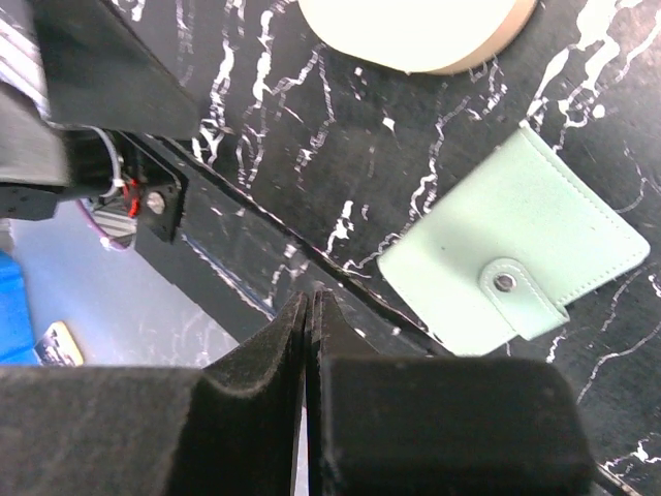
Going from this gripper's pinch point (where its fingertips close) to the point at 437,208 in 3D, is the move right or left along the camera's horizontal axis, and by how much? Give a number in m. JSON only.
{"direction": "right", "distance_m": 0.063}

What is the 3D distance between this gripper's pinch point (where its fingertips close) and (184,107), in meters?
0.104

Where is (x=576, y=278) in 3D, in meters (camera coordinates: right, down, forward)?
(0.108, 0.012, 0.178)

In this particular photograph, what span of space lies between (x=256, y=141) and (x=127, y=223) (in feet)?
0.668

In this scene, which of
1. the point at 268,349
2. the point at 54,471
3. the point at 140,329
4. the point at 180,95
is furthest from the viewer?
the point at 140,329

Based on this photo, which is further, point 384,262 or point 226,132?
point 226,132

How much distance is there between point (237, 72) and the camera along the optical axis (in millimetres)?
275

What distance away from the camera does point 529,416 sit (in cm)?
3.1

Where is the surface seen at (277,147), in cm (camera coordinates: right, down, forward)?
(-3.6, -7.0, 27.3)

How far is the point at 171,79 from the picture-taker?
0.178 metres

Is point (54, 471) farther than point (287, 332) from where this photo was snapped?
No

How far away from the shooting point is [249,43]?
262 mm

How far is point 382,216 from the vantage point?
0.243 meters

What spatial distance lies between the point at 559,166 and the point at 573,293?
0.058 m

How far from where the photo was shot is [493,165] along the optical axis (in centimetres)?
18.6

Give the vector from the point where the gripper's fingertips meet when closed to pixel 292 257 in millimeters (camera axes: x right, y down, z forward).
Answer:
(-20, -12, 148)

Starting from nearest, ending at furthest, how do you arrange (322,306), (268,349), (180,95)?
(268,349), (322,306), (180,95)

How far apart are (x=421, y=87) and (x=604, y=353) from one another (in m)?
0.160

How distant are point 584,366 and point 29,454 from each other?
0.232m

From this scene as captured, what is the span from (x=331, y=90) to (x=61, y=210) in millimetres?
414

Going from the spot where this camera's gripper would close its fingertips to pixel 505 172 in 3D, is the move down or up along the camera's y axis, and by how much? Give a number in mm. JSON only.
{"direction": "up", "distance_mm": 53}

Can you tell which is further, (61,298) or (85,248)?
(61,298)

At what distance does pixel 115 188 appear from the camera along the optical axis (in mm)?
366

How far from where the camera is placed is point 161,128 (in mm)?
185

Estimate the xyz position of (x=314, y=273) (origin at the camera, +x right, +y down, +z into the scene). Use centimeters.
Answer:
(-1.2, 1.5, 28.9)

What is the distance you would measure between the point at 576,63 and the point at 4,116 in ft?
1.140

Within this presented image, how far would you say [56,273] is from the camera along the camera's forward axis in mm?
550
